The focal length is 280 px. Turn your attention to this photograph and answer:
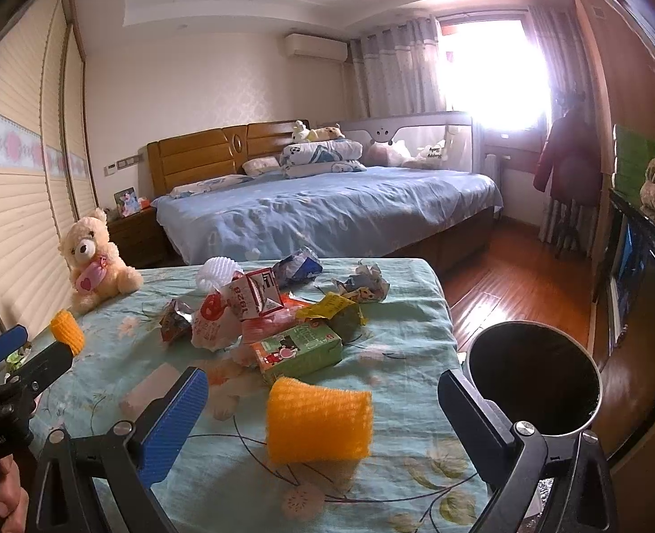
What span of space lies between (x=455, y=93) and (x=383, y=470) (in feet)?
9.899

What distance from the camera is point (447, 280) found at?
1382 mm

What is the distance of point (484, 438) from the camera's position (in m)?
0.063

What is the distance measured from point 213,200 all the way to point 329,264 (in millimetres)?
935

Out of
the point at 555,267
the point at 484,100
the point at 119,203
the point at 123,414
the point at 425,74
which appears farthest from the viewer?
the point at 425,74

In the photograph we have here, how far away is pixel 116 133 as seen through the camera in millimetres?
1701

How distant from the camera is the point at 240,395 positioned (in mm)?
246

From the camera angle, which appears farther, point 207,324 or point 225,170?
point 225,170

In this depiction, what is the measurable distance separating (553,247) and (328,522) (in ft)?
8.145

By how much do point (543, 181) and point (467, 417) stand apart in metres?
2.188

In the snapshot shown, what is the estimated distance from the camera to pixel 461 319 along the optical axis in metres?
1.076

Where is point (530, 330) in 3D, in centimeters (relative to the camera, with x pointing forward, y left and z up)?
(31.3, -29.4, -8.5)

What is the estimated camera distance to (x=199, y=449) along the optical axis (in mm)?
185

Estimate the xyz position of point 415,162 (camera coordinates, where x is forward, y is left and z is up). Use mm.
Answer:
(2026, -697, 834)

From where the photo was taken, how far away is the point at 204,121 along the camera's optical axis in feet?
7.213

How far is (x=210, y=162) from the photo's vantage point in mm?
2282

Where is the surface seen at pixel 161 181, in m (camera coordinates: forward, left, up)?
(2.036, 1.440, 0.780)

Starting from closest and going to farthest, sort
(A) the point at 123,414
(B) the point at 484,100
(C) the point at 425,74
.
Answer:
1. (A) the point at 123,414
2. (B) the point at 484,100
3. (C) the point at 425,74

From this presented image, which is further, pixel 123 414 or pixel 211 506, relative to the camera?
pixel 123 414

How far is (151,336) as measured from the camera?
0.349 meters

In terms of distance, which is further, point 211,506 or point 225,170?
point 225,170

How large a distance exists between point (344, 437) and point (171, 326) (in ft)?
0.944

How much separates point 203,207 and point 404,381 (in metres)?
1.051
